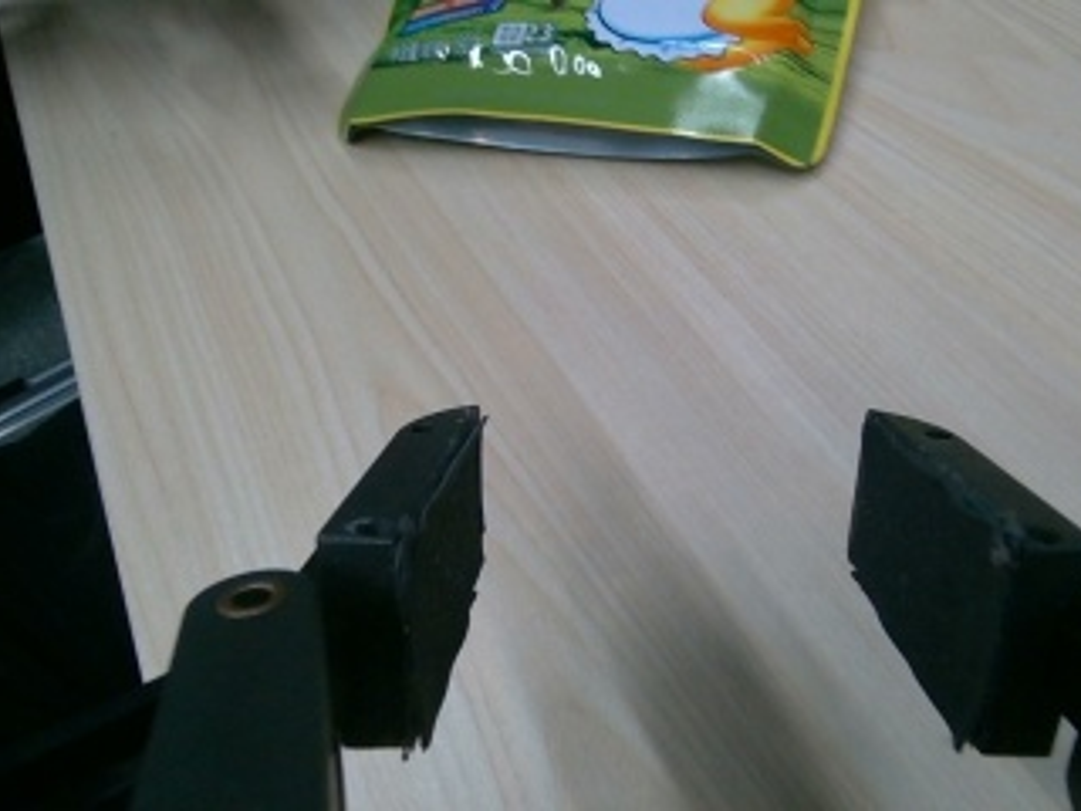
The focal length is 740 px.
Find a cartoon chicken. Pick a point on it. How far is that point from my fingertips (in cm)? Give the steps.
Where the fingertips would meet: at (655, 448), depth ~ 11.2 cm
Cartoon chicken: at (714, 35), depth ~ 18.9 cm
Ahead = object depth - fingertip depth = 18.9 - 11.2 = 7.7 cm
Right of the fingertips ~ 2.2 cm
Down from the fingertips ~ -10.2 cm
Total distance = sqrt(ahead**2 + right**2 + down**2) = sqrt(7.7**2 + 2.2**2 + (-10.2)**2) = 13.0 cm
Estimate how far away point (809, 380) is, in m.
0.156
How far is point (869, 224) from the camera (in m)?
0.175
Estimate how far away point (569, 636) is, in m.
0.137
